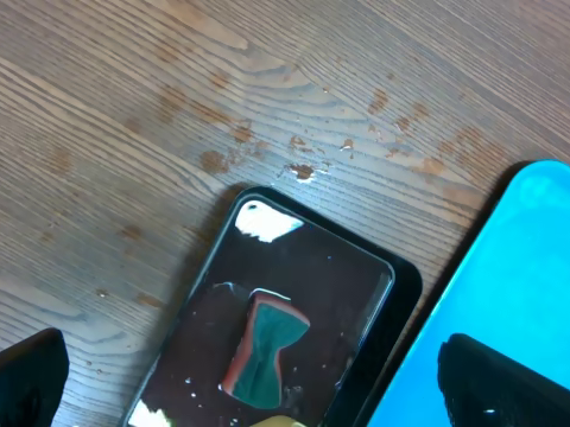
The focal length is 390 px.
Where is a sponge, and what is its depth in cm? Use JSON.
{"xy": [278, 325], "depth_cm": 35.0}
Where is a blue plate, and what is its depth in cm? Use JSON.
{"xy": [536, 298], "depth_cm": 39.8}
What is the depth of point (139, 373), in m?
0.349
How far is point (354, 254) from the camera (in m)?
0.367
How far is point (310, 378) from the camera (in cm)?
36.8
